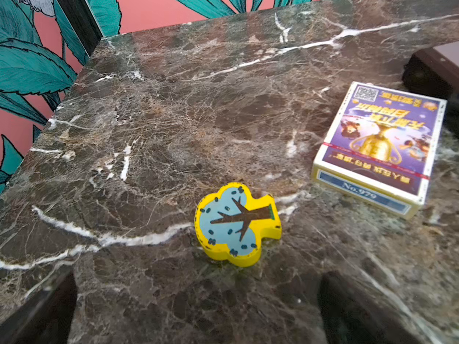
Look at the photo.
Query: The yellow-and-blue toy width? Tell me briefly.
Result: roughly 5.3 centimetres
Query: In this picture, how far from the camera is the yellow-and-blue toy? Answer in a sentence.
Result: That's 16.1 centimetres.
